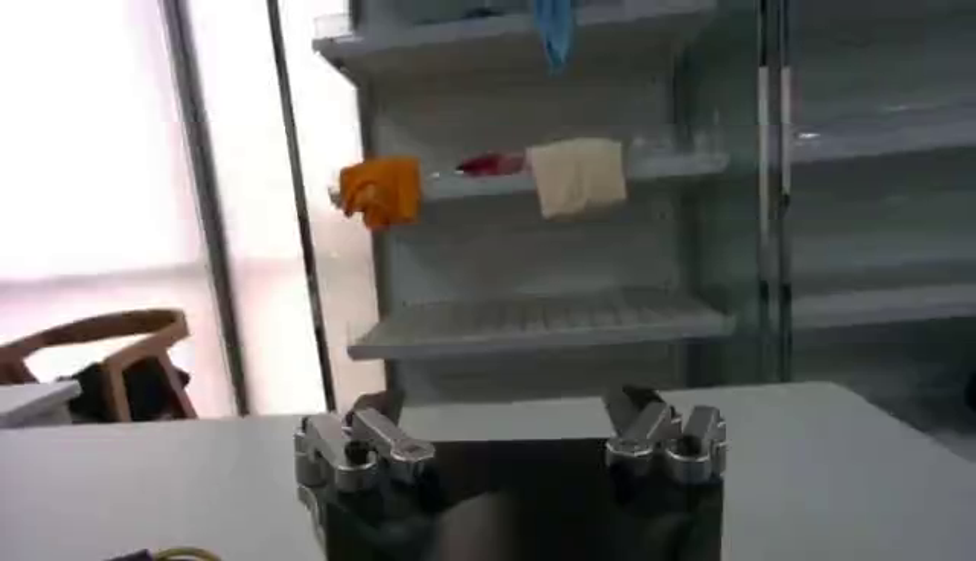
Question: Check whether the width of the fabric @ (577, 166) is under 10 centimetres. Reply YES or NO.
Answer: NO.

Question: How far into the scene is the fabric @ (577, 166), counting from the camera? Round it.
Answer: 111 centimetres.

